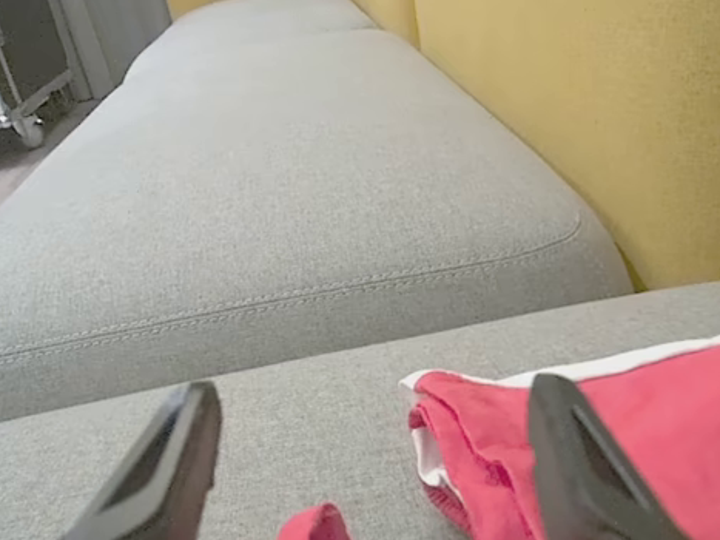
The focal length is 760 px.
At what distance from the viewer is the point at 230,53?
1328 mm

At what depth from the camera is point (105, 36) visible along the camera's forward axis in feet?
11.31

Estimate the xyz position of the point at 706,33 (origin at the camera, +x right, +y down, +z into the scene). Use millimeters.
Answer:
(205, -139, 459)

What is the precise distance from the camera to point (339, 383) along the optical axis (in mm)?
330

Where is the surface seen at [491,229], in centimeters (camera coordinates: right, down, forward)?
(9.1, -2.8, 53.3)

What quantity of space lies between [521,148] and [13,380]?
449 millimetres

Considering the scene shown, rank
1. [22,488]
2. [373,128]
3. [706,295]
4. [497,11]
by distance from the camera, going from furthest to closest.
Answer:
[497,11] → [373,128] → [706,295] → [22,488]

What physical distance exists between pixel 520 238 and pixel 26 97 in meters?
2.52

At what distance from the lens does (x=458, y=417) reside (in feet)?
0.65

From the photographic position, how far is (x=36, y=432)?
1.102 ft

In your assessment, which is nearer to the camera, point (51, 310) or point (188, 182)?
point (51, 310)

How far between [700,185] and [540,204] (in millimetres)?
111

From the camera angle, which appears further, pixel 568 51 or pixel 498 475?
pixel 568 51

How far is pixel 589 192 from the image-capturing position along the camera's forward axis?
63.0 cm

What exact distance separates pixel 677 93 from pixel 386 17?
1.24 meters

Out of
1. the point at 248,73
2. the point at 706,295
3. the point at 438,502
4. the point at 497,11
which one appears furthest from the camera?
the point at 248,73

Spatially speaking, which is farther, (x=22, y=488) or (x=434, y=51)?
(x=434, y=51)

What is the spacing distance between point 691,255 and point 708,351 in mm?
306

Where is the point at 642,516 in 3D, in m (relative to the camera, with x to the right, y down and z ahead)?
(0.031, 0.027, 0.080)

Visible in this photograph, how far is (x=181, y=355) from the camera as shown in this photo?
0.50 metres

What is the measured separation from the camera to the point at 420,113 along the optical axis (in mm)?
783

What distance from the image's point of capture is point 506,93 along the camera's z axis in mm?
866

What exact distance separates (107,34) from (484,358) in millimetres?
3498
